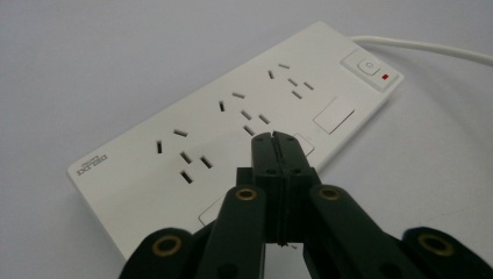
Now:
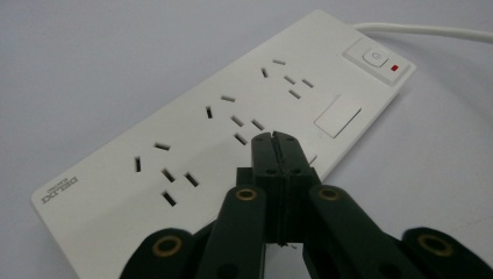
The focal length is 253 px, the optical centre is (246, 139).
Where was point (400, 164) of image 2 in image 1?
[387, 161]
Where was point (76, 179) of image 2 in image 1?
[106, 157]
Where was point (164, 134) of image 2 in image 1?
[182, 122]
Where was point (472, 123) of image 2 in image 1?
[452, 130]
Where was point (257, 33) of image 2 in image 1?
[264, 39]
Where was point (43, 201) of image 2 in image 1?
[78, 173]
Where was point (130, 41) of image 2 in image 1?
[148, 40]
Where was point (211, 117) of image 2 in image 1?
[223, 111]
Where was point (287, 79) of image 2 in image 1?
[291, 81]
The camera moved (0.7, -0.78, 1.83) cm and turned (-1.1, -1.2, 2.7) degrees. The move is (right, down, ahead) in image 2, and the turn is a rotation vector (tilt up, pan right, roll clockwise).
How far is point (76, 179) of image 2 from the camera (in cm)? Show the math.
In image 1: (106, 157)
Lens distortion: small
Corrected for the turn = (106, 157) rotated by (1.1, 1.2, -2.7) degrees = (114, 158)
Shift in x = 114 - 76 = 38 px
Pixels from centre = 114 - 246 = -132 px
Depth = (focal length * move right - pixels from centre * move ahead) / shift = (253 * 0.7 - (-132) * 1.83) / 38 = (177.1 - (-241.56)) / 38 = 418.66 / 38 = 11.0 cm
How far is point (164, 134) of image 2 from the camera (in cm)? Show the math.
In image 1: (182, 122)
Lens distortion: small
Corrected for the turn = (182, 122) rotated by (1.1, 1.2, -2.7) degrees = (187, 120)
Shift in x = 187 - 164 = 23 px
Pixels from centre = 187 - 246 = -59 px
Depth = (focal length * move right - pixels from centre * move ahead) / shift = (253 * 0.7 - (-59) * 1.83) / 23 = (177.1 - (-107.97)) / 23 = 285.07 / 23 = 12.4 cm
